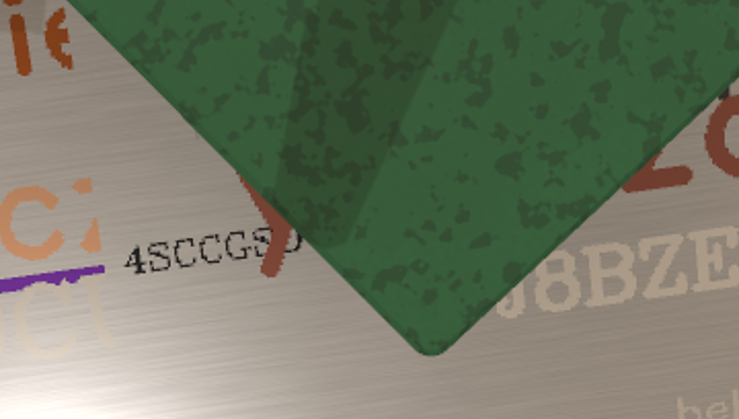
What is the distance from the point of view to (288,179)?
0.622ft

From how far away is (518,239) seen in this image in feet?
0.64

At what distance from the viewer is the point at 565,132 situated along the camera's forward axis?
0.19 meters

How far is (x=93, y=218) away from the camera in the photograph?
8.90 inches

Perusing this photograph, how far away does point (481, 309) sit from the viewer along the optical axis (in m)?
0.20
